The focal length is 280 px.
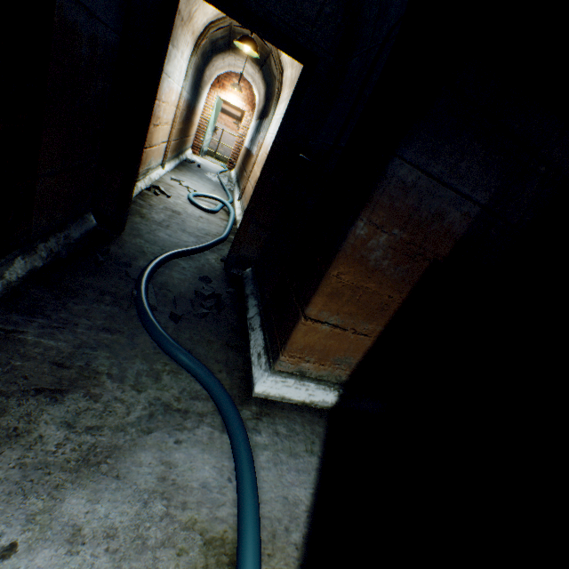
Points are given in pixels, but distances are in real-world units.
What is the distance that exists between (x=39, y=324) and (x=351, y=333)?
1.84 metres

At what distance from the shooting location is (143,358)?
67.4 inches

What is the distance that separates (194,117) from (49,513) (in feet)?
31.4

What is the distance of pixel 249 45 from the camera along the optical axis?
14.7 feet

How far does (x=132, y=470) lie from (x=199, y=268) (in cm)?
209

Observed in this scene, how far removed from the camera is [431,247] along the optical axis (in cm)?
165

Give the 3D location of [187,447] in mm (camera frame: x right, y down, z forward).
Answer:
(-471, 790, 1377)

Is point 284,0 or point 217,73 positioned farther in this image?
point 217,73

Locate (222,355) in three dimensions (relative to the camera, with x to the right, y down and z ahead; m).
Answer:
(-0.44, 0.51, 2.04)

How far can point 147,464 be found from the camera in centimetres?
124

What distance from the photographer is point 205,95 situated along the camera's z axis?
9.52 m

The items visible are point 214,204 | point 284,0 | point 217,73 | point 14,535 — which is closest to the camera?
point 14,535

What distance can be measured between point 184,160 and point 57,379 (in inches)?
334

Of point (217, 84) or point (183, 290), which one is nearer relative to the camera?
point (183, 290)

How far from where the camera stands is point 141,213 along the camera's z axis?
3.61 m

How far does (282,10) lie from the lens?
2285mm

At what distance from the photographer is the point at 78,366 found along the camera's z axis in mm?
1488

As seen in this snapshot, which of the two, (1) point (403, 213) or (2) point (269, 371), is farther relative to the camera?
(2) point (269, 371)

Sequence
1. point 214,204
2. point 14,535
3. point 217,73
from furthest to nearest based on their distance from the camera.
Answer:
1. point 217,73
2. point 214,204
3. point 14,535

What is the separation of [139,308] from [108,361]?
0.45 metres

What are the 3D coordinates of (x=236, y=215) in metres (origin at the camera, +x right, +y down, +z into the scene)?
(-0.93, -1.33, 5.48)

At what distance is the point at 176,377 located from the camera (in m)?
1.70

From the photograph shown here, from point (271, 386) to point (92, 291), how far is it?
1.43 metres
